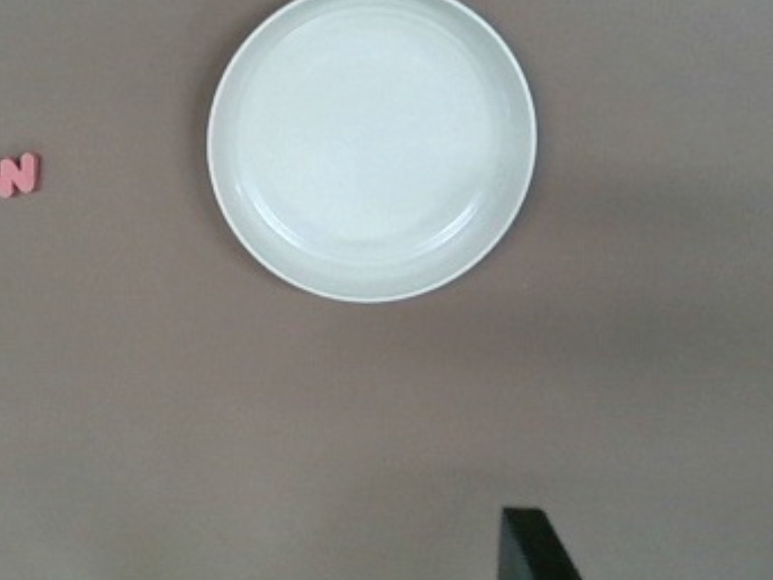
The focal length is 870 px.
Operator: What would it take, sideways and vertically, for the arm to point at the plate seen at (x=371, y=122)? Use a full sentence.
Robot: For a straight-on approach to the plate seen at (x=371, y=122), shift the end effector 53 millimetres to the right and 70 millimetres up.
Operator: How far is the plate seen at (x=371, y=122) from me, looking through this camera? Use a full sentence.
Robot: The distance between the lens and the plate seen at (x=371, y=122) is 538 millimetres.
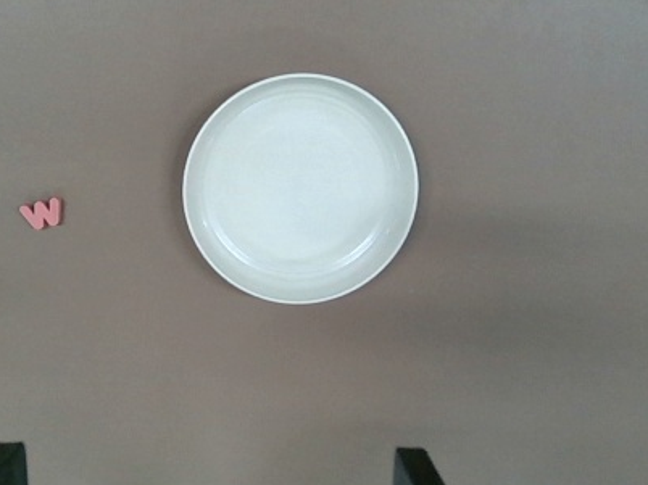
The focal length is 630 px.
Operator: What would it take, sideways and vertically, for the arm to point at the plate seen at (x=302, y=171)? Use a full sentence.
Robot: For a straight-on approach to the plate seen at (x=302, y=171), shift the end effector 53 millimetres to the right and 70 millimetres up.
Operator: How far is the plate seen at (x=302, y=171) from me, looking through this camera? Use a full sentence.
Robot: The distance between the lens and the plate seen at (x=302, y=171) is 539 millimetres.
